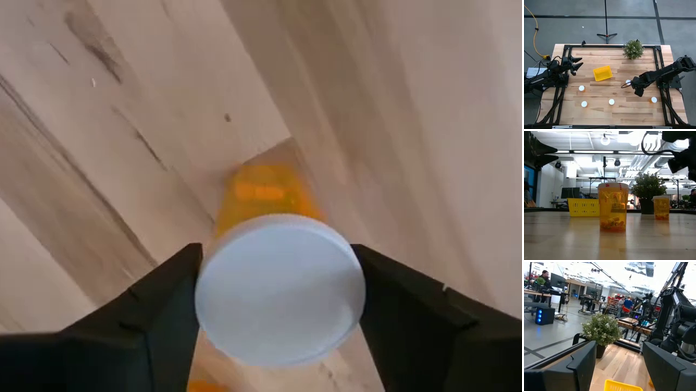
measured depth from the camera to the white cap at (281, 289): 8.1 centimetres
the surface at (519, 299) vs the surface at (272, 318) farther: the surface at (519, 299)
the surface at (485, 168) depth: 15.8 centimetres
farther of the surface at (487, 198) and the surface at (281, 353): the surface at (487, 198)
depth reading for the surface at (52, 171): 15.5 centimetres
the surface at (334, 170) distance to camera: 15.7 centimetres
